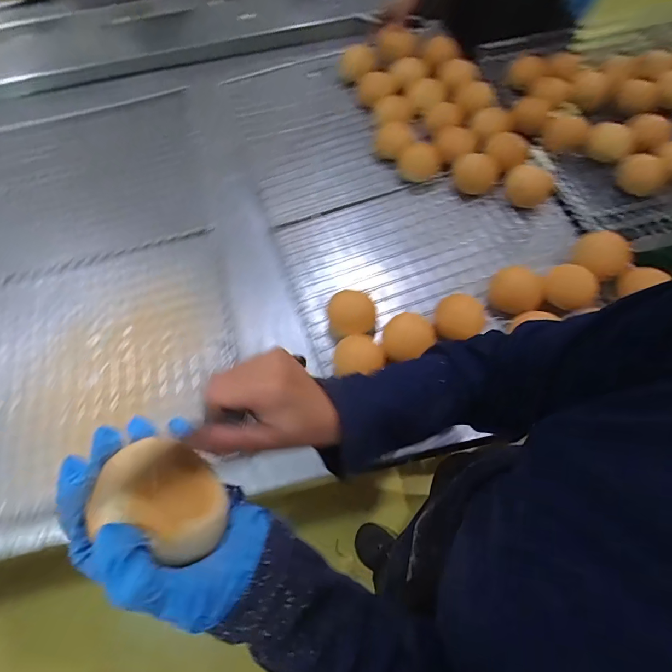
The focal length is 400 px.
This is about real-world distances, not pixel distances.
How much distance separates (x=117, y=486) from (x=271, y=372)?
109 mm

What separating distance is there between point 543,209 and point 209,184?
0.637 metres

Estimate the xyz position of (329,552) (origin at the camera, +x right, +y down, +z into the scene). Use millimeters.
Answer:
(-20, 674, 1246)

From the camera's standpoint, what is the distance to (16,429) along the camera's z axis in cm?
58.9

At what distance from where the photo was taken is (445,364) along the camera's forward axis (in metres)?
0.367

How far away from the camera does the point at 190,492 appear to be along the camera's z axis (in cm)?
22.2

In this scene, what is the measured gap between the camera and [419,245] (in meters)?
0.711

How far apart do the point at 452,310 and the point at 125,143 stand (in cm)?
75.7

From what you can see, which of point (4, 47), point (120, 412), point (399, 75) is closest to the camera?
point (120, 412)

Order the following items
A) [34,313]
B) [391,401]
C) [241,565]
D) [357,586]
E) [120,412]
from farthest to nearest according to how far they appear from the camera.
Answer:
[34,313] > [120,412] > [391,401] > [357,586] > [241,565]

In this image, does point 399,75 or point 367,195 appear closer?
point 367,195

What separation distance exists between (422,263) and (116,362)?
1.724 ft

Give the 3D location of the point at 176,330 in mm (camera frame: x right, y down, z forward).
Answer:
(-261, -8, 655)

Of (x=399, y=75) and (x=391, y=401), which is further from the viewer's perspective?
(x=399, y=75)

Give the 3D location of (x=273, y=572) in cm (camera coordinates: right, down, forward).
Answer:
(-3.5, 13.4, 22.8)

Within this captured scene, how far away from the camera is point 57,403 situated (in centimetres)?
60.8

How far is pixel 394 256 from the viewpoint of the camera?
2.305 feet

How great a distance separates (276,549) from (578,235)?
69.3 cm

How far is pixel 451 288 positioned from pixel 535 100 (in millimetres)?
450

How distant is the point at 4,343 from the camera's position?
66.4 cm

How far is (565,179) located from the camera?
0.737 metres

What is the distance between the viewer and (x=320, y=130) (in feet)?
2.831

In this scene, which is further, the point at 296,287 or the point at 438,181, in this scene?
the point at 438,181
